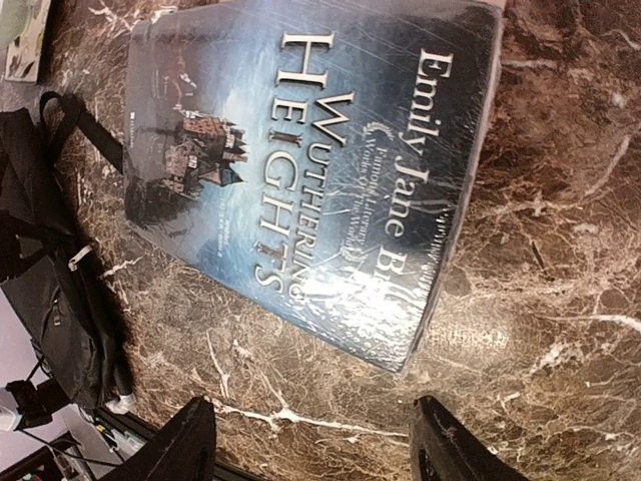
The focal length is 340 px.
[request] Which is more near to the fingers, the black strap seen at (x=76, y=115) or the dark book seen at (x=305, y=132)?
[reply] The dark book.
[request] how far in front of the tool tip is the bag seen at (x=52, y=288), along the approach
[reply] 21.5 centimetres.
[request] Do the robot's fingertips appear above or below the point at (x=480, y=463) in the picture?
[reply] Above.
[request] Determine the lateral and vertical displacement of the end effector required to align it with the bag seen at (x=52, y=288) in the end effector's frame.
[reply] 31.8 centimetres left, 10.9 centimetres down.
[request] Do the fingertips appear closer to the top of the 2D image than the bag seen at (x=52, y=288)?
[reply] No.
